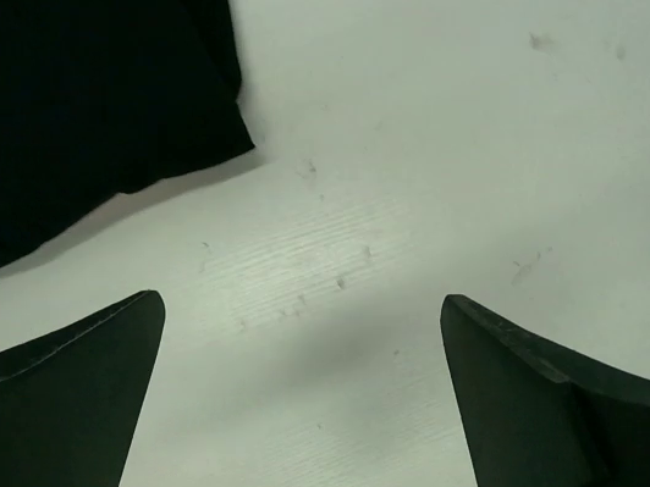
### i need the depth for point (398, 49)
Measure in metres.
~0.359 m.

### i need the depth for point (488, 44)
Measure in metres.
~0.356 m.

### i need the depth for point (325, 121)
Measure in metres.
~0.356 m.

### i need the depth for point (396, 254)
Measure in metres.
~0.345 m.

